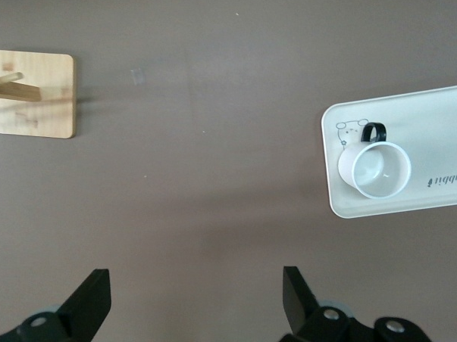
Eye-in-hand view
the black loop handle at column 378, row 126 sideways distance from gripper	27.8 cm to the right.
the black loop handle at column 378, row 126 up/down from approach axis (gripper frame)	9.5 cm up.
